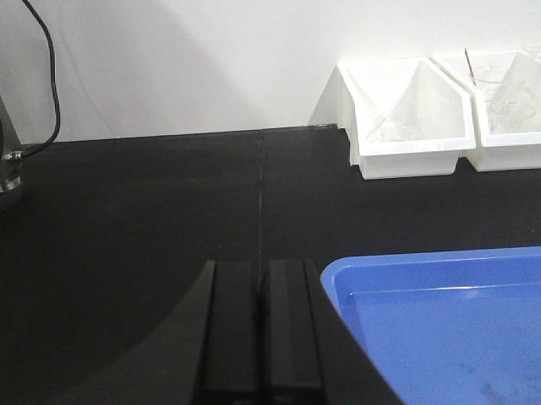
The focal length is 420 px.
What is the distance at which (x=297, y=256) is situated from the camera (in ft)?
1.578

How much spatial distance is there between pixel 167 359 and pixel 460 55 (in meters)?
0.768

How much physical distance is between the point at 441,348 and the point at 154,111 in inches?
24.13

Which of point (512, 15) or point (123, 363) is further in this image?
point (512, 15)

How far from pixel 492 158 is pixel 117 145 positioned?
0.621 meters

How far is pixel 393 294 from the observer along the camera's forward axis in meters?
0.422

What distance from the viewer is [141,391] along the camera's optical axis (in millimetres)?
64

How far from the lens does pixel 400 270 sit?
41.6 centimetres

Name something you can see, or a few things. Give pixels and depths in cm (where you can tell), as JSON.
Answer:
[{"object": "blue tray", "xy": [439, 324], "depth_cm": 38.7}, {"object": "black cable", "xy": [52, 76]}]

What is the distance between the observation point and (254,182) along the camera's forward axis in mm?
626

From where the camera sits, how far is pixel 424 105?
67.0 cm

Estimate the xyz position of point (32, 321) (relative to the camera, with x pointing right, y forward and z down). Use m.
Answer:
(-0.233, 0.432, 0.140)

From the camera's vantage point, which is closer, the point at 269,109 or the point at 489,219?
the point at 489,219

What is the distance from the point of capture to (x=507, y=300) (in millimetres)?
403

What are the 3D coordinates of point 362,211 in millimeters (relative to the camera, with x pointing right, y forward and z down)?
(132, 543, 35)

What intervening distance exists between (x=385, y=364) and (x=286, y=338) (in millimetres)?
321

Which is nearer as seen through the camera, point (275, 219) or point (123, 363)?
point (123, 363)

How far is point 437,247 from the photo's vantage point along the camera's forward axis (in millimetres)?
475
